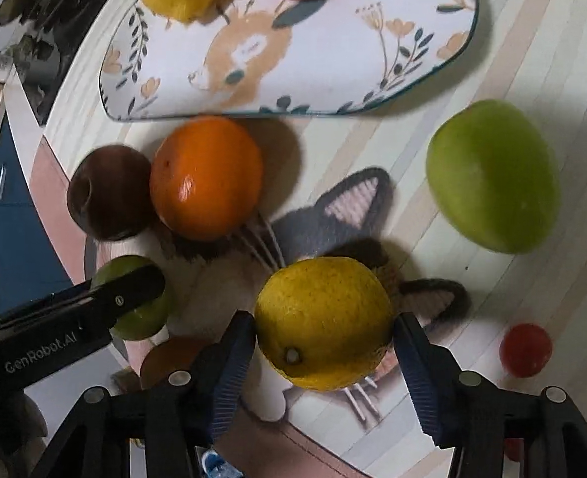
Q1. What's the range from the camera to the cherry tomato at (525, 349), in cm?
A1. approx. 10.1 cm

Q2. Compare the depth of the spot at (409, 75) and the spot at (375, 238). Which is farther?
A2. the spot at (375, 238)

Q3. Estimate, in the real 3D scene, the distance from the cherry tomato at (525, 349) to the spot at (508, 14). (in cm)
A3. approx. 18.2 cm

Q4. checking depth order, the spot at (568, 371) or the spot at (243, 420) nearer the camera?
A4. the spot at (568, 371)

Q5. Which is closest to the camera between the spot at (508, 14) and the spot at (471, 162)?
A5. the spot at (471, 162)

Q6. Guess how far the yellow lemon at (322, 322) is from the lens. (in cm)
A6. approx. 9.7 cm

